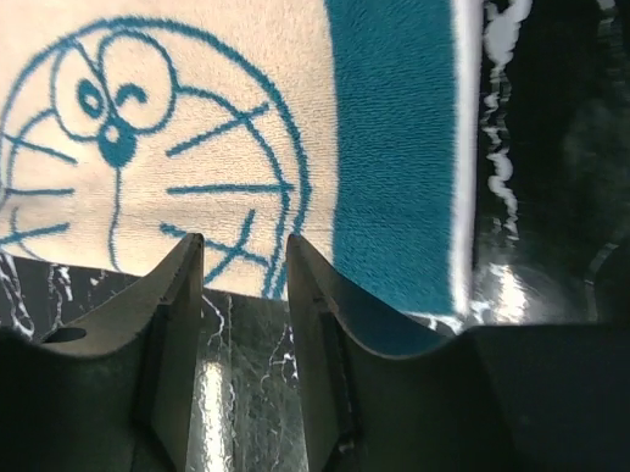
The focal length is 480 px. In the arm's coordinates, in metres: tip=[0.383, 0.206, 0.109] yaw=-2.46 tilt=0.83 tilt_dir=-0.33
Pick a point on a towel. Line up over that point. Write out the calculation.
Towel: at (246, 72)
Where the gripper would land: (325, 202)
Error right in the image ≈ -0.038 m
Error up in the image ≈ 0.056 m
Image right, in the arm's axes = (cos(yaw), sin(yaw)) = (cos(-2.46), sin(-2.46)) = (-0.777, -0.630)
Image up, in the arm's axes = (-sin(yaw), cos(yaw)) = (0.630, -0.777)
Move = error right * image right + error up * image up = -0.038 * (-0.777, -0.630) + 0.056 * (0.630, -0.777) = (0.065, -0.020) m
New position = tip + move = (0.383, 0.206) + (0.065, -0.020) = (0.448, 0.186) m
Length of the move = sqrt(0.065^2 + (-0.020)^2) = 0.068 m
Lined up before moving (within 0.02 m)? 0.068 >= 0.02, so no
